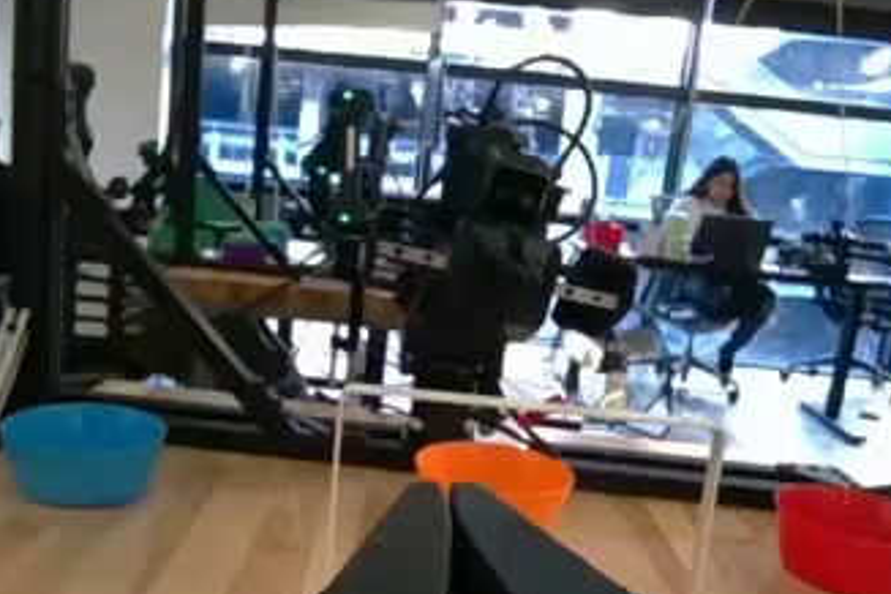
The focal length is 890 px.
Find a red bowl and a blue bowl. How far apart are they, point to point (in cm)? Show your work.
Red bowl: pixel (862, 543), depth ≈ 59.5 cm
Blue bowl: pixel (104, 456), depth ≈ 61.3 cm
Gap across the image ≈ 51.9 cm
Depth gap = 61.3 - 59.5 = 1.8 cm
Straight-line distance = sqrt(gap across the image^2 + depth gap^2) = sqrt(51.9^2 + 1.8^2) = 51.9 cm
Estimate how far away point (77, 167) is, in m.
0.731
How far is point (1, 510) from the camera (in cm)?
60.8
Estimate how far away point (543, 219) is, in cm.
60.7
